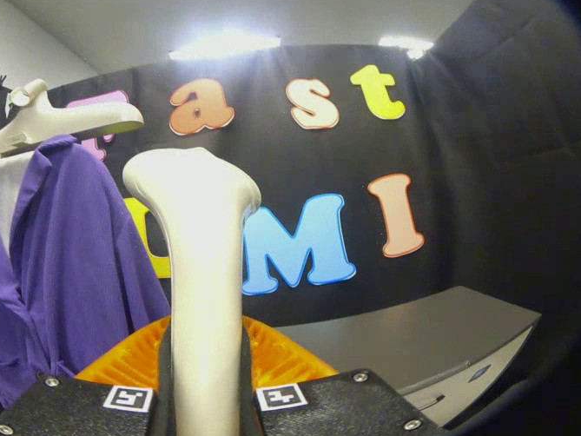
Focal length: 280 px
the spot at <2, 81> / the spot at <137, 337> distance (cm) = 159.4
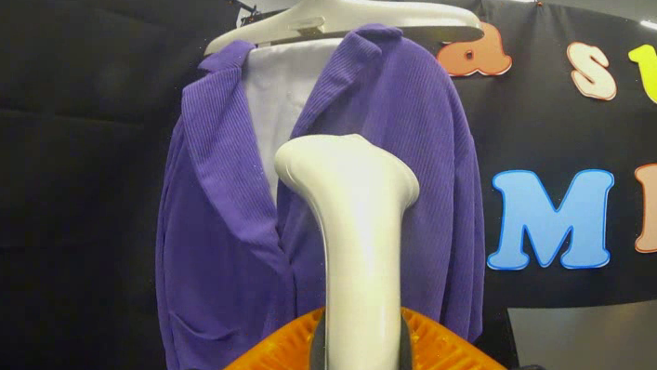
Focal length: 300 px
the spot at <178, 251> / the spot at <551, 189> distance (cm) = 83.9
